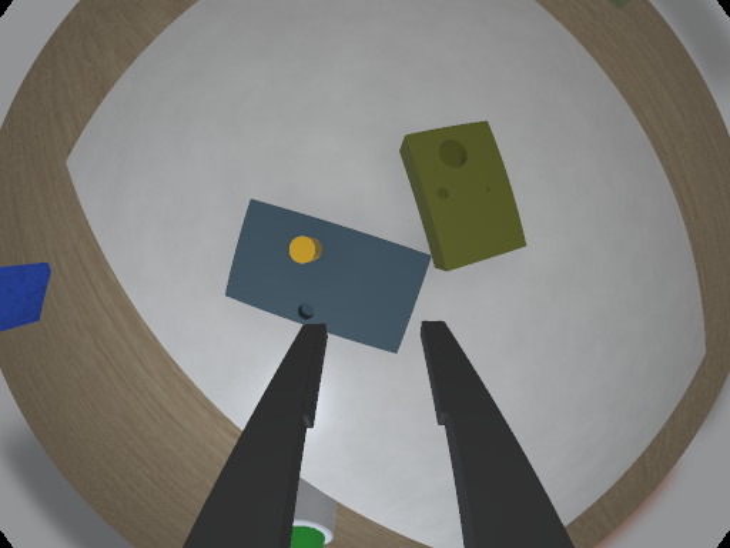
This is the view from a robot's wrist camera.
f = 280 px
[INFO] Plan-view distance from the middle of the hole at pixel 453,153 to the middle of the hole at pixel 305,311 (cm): 20.3
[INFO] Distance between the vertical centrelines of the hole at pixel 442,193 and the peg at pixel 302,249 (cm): 13.1
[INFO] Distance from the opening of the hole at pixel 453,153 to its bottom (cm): 1.7
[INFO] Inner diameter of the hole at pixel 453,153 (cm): 2.8
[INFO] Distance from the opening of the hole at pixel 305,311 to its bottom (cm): 1.8
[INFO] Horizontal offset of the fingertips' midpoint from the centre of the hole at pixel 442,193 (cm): 10.2
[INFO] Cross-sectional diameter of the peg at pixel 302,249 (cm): 2.2
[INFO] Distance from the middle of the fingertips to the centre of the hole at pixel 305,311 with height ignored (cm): 6.9
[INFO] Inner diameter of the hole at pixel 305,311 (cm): 1.6
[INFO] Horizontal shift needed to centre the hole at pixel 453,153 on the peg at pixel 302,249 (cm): 15.9
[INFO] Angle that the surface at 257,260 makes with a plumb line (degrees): 90
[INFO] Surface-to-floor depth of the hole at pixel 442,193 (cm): 0.6
